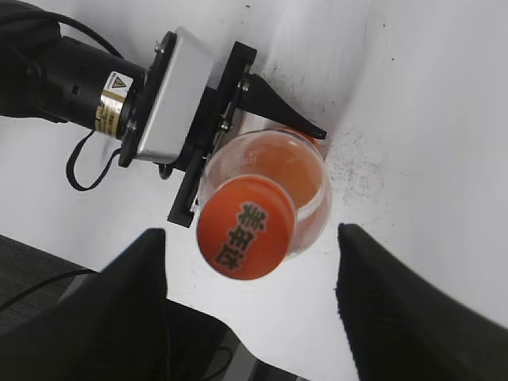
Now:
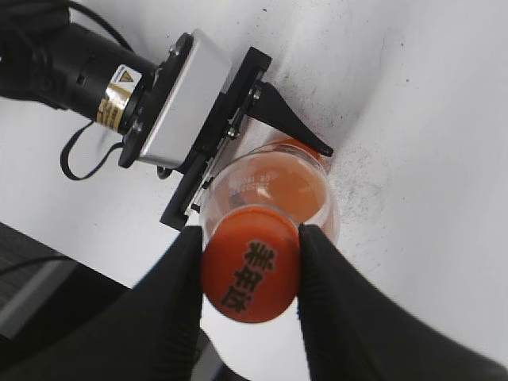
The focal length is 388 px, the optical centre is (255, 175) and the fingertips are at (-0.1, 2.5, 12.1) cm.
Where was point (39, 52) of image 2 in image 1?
[33, 67]
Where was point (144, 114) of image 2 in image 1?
[137, 114]
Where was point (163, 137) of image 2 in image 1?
[157, 132]
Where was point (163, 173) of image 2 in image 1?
[164, 173]
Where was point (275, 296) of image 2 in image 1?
[267, 254]
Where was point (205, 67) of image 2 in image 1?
[190, 62]
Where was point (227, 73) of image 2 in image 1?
[211, 65]
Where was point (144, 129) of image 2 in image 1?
[138, 127]
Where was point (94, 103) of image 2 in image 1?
[90, 111]
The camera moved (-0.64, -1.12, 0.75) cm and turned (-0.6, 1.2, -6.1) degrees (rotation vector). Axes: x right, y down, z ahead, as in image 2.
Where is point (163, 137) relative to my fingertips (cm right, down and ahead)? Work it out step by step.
Same point in image 1: (157, 132)
Lens distortion: small
Without the rotation = (157, 132) rotated by (0.6, -1.2, 6.1) degrees = (154, 117)
Parallax in y = 117 - 137 = -20 px
Pixels from centre = 117 - 175 = -58 px
Depth = (focal length * move down - pixels from centre * move ahead) / parallax = (388 * (-1.12) - (-58) * 0.75) / (-20) = (-434.56 - (-43.5)) / (-20) = -391.06 / (-20) = 19.6 cm
Right of the camera = (x - centre x) * depth / focal length = (163 - 255) * 19.6 / 388 = -4.6 cm
Down from the camera = (y - centre y) * depth / focal length = (137 - 175) * 19.6 / 388 = -1.9 cm
Offset = (right, down, depth) - fingertips = (-4.6, -1.9, 19.6) - (-0.1, 2.5, 12.1) = (-4.5, -4.4, 7.5) cm
Between the fingers? no
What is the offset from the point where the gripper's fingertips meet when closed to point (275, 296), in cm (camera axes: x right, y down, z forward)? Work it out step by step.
Same point in image 1: (267, 254)
Lens distortion: small
Without the rotation = (267, 254) rotated by (0.6, -1.2, 6.1) degrees = (251, 250)
Parallax in y = 250 - 296 = -46 px
Pixels from centre = 250 - 175 = 75 px
Depth = (focal length * move down - pixels from centre * move ahead) / parallax = (388 * (-1.12) - 75 * 0.75) / (-46) = (-434.56 - 56.25) / (-46) = -490.81 / (-46) = 10.7 cm
Right of the camera = (x - centre x) * depth / focal length = (275 - 255) * 10.7 / 388 = 0.6 cm
Down from the camera = (y - centre y) * depth / focal length = (296 - 175) * 10.7 / 388 = 3.3 cm
Offset = (right, down, depth) - fingertips = (0.6, 3.3, 10.7) - (-0.1, 2.5, 12.1) = (0.7, 0.8, -1.4) cm
Between the fingers? yes
